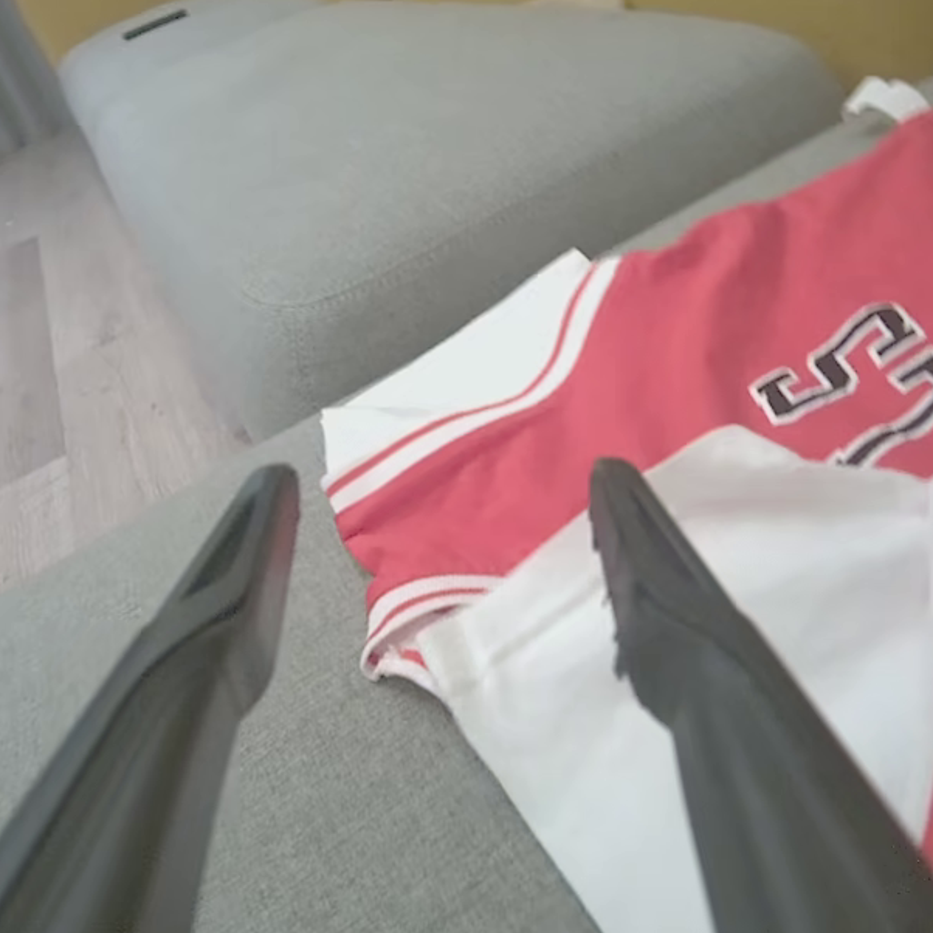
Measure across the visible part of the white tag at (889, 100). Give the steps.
True size ≈ 3.8 cm
Opposite edges: (849, 96), (929, 104)
Size in the image = √((929 - 849)² + (104 - 96)²) = 80 px
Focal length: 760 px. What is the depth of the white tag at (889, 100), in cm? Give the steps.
Depth = focal length × true size / size in the image = 760 × 3.8 / 80 = 36.1 cm
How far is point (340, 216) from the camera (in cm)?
55.7
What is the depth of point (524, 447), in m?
0.255
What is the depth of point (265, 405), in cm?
56.2
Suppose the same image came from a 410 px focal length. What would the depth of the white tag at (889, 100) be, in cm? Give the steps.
Depth = focal length × true size / size in the image = 410 × 3.8 / 80 = 19.5 cm
